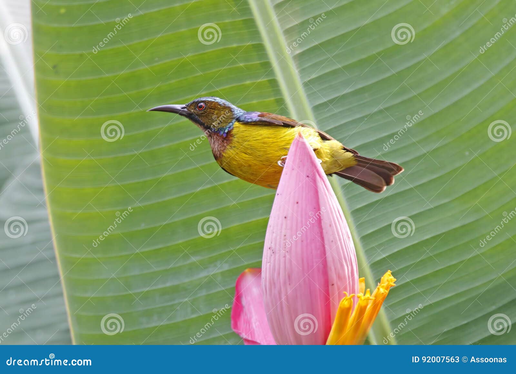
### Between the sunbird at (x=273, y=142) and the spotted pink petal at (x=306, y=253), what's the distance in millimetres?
89 millimetres.

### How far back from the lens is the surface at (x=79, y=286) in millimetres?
379 millimetres.

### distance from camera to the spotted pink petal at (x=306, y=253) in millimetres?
266 millimetres.

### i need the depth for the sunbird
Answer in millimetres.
337 millimetres.

